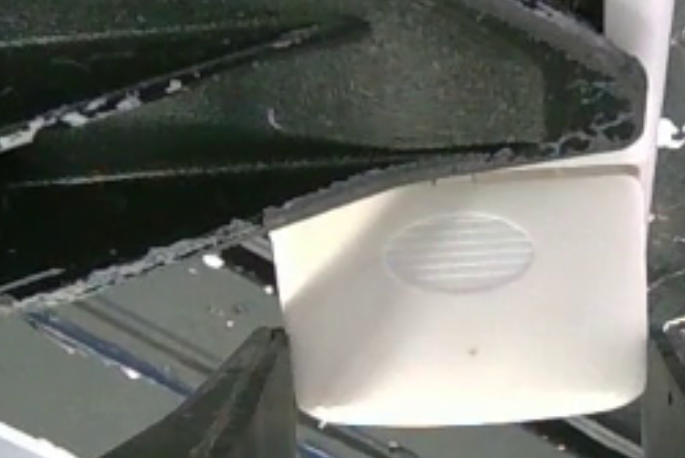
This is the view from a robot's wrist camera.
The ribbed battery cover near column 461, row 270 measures 1 cm across.
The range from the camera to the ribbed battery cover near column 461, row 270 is 14 cm.
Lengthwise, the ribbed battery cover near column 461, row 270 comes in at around 2 cm.
